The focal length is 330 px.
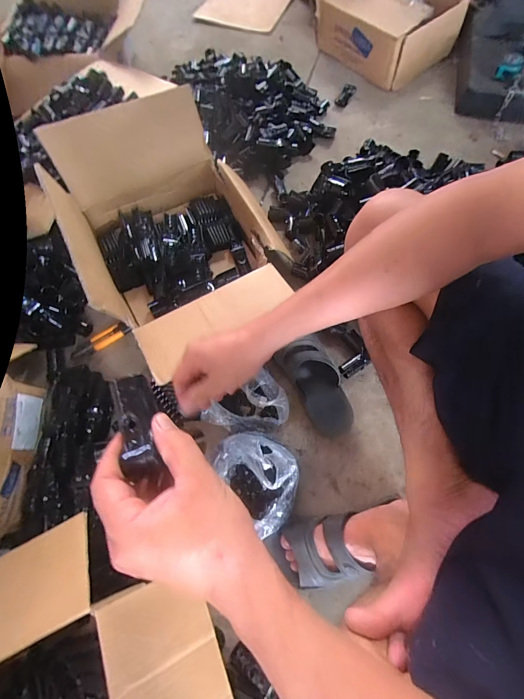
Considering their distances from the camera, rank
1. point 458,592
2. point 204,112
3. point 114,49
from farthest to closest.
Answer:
point 114,49
point 204,112
point 458,592

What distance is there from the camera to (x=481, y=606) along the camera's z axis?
1.012 ft

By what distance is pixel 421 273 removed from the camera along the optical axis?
331 mm

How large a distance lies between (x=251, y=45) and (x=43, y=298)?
1.295 metres

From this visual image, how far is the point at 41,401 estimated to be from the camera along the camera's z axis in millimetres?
694

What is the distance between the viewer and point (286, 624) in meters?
0.203

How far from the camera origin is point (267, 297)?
63.3 centimetres

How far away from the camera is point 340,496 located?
2.074 ft

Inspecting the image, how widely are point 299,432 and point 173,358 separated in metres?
0.291

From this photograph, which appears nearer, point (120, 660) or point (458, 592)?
point (458, 592)

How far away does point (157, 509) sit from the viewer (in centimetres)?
22.6

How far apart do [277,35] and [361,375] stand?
4.466ft

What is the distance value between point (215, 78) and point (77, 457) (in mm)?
1126

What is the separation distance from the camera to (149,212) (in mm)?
771

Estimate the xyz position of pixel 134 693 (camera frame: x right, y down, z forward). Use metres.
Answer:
(-0.156, 0.419, 0.405)

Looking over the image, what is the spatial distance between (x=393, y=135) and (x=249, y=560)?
116.4 centimetres

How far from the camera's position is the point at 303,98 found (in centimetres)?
102.3

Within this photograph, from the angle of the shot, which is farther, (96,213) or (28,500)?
(96,213)

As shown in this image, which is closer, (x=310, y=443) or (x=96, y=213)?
(x=310, y=443)

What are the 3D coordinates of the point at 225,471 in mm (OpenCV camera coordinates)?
(-65, 220, 598)

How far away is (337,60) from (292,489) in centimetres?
135.2

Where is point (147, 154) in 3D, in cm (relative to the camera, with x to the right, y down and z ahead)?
(-25.2, -43.0, 73.0)

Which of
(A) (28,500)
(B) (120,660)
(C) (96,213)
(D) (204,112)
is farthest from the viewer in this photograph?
(D) (204,112)
